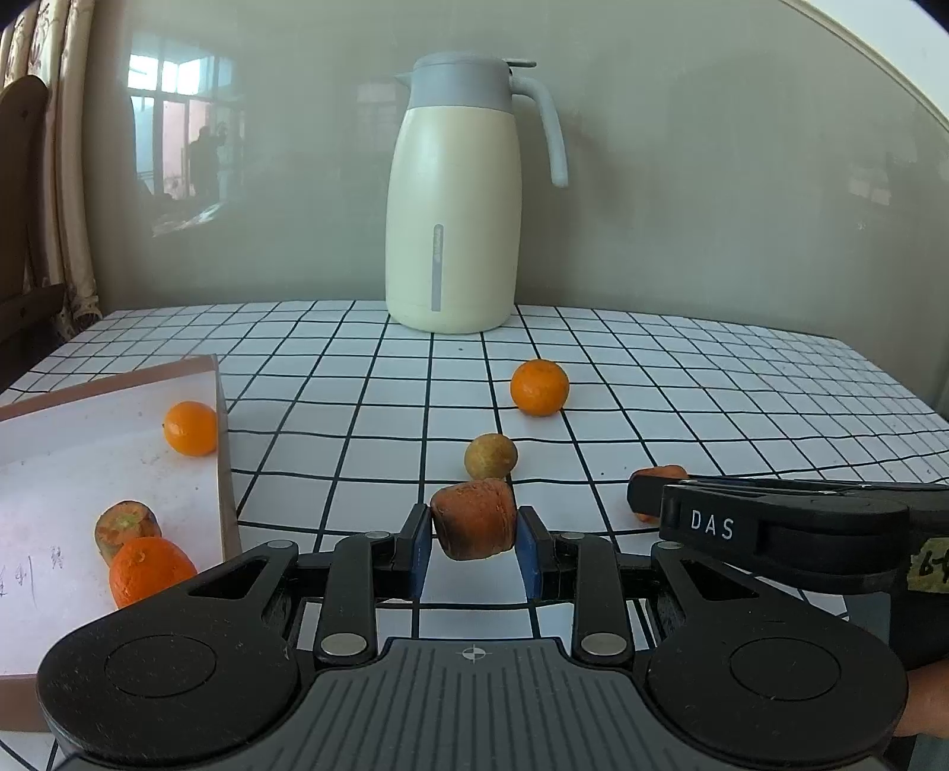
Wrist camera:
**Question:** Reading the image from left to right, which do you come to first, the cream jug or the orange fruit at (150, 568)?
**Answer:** the orange fruit

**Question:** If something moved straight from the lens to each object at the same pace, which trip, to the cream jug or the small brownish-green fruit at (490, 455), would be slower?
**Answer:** the cream jug

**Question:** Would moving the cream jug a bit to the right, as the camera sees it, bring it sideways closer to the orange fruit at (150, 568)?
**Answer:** no

